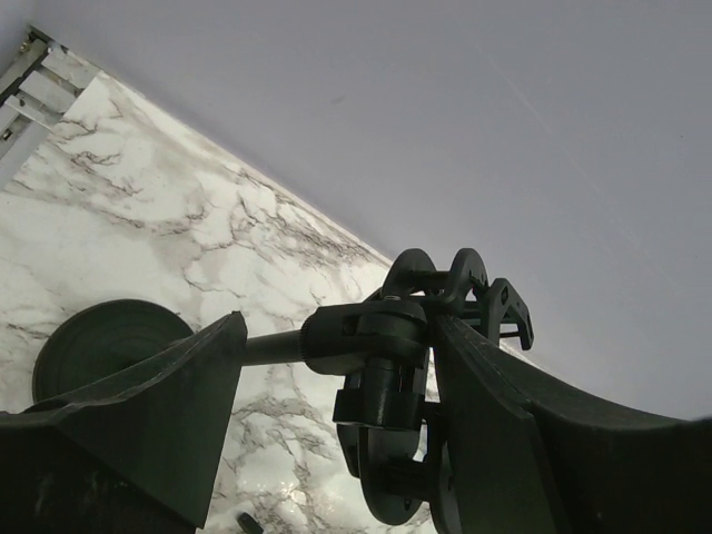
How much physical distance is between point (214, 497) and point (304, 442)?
3.54 inches

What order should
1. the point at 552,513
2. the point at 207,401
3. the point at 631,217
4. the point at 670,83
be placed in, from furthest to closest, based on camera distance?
1. the point at 631,217
2. the point at 670,83
3. the point at 207,401
4. the point at 552,513

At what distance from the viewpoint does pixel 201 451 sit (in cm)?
10.6

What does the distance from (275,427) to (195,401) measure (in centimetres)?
30.0

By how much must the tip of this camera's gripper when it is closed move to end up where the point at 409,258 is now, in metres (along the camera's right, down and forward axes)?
(0.026, -0.024, 0.019)

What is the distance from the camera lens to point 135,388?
84 mm

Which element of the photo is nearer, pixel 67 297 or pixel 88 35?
pixel 67 297

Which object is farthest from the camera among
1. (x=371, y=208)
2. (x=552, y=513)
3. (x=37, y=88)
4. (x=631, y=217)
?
(x=371, y=208)

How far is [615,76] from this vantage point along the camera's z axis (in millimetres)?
287

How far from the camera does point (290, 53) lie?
325mm

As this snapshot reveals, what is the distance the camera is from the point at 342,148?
0.399 m

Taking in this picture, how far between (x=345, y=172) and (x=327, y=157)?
0.079 ft

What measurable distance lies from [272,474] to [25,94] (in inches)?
14.29

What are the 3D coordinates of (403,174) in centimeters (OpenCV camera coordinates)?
(4.2, -9.2, 41.0)

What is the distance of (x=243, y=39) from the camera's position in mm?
322

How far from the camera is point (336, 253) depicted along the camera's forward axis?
478 mm

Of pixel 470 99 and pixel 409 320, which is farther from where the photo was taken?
pixel 470 99

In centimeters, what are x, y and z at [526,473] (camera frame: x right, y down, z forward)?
(2.6, 3.2, 6.8)

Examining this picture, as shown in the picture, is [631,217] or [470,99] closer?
[470,99]

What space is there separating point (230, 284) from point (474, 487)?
1.063 ft

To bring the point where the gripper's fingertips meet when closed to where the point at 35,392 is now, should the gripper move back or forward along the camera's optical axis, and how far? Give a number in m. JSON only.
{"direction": "forward", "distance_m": 0.121}

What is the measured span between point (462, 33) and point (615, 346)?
508 mm

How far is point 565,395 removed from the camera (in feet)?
0.265

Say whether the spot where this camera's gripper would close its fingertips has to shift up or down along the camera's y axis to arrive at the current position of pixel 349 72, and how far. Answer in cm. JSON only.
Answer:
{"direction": "up", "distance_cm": 17.0}

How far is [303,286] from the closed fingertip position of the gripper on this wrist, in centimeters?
29.3

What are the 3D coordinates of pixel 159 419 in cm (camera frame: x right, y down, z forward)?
(-3.9, 2.9, 8.4)

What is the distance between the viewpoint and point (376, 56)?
12.32 inches
